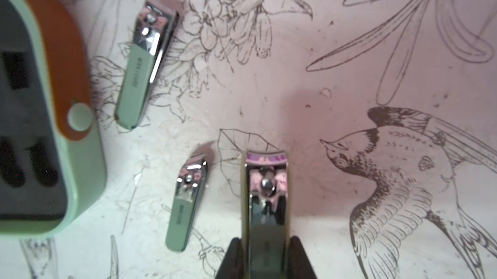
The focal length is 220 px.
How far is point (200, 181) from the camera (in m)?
0.106
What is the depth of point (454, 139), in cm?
10.8
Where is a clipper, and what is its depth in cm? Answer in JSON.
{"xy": [156, 21], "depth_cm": 8.8}
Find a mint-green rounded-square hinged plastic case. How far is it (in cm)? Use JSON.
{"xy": [25, 117], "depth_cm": 10.1}
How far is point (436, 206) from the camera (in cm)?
11.7
